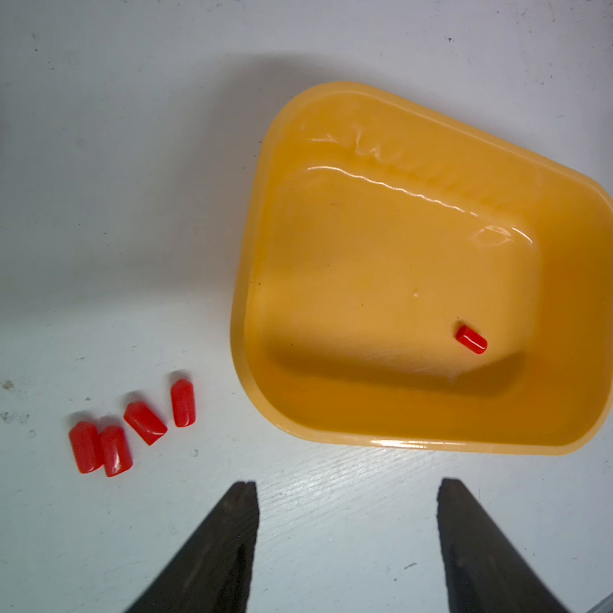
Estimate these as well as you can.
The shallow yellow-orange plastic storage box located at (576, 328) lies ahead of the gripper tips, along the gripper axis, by 6.4 inches.
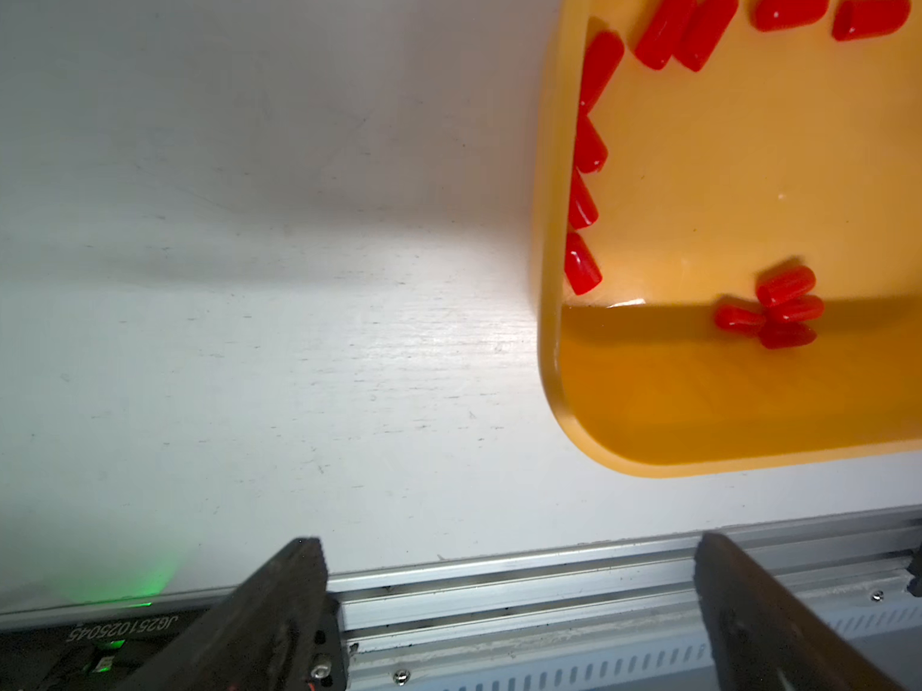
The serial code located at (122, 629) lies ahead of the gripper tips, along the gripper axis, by 1.9 inches.
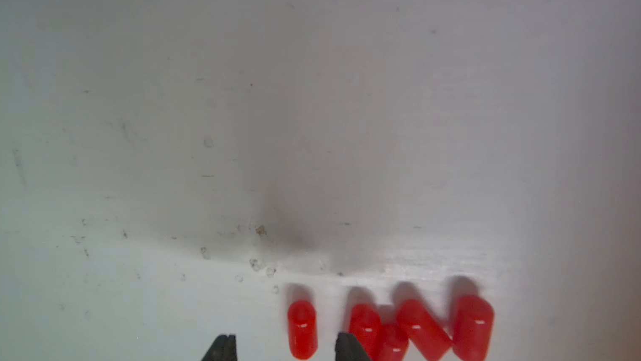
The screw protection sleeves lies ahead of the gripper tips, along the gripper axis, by 0.6 inches.
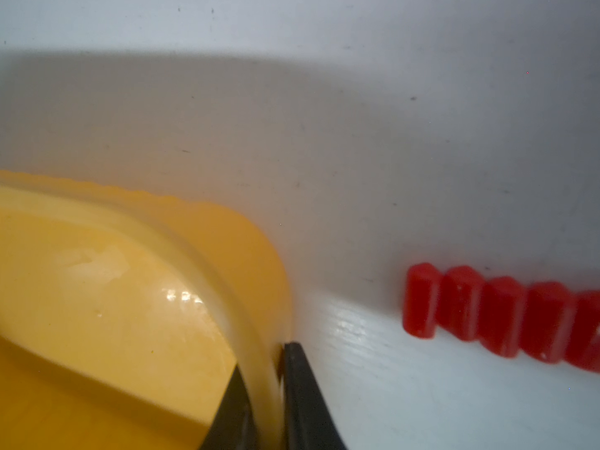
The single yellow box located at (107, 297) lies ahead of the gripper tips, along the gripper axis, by 2.3 inches.
